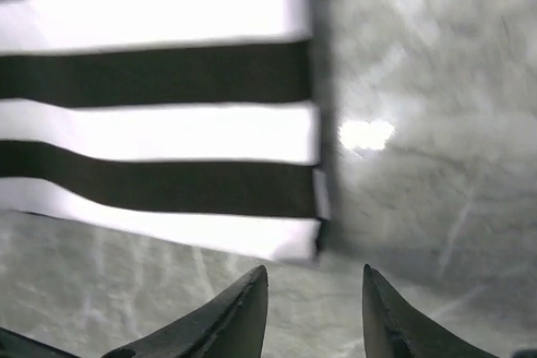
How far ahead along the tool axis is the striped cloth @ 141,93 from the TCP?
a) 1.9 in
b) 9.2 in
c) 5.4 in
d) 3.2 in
a) 1.9 in
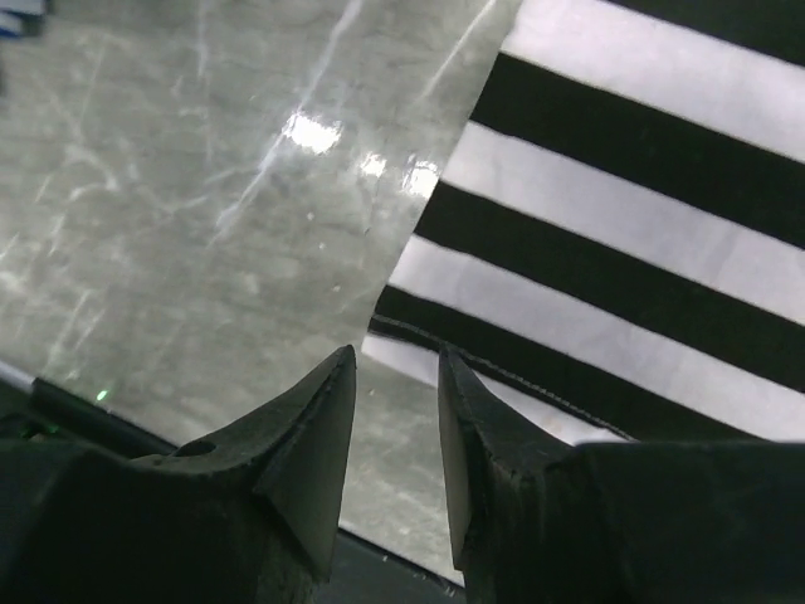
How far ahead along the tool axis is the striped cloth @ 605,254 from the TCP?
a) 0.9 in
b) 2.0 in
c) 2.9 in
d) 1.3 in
a) 0.9 in
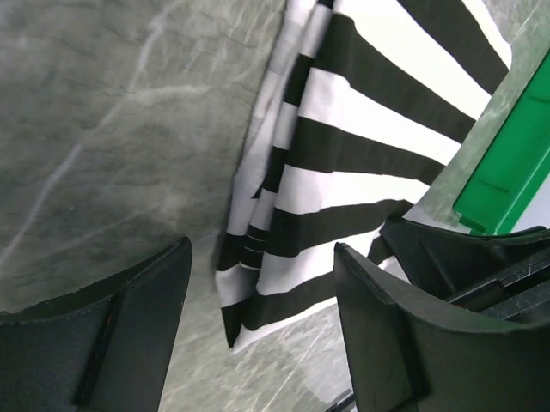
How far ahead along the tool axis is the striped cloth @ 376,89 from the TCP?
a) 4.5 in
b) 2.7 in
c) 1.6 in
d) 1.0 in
b) 2.7 in
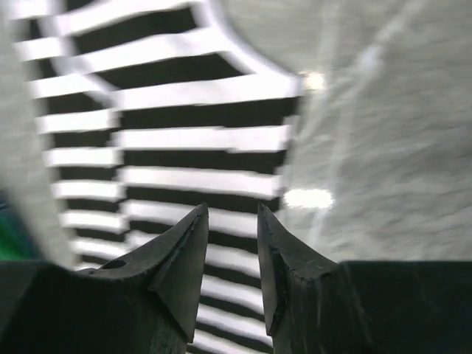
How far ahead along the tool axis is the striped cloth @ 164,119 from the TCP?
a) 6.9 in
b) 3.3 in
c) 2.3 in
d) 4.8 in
d) 4.8 in
